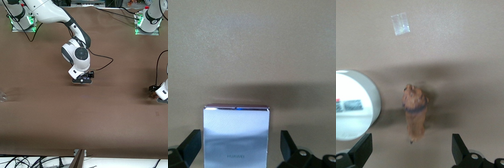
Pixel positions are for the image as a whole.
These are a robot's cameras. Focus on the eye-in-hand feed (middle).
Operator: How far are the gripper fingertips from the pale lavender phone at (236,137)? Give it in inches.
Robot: 0.5 inches.
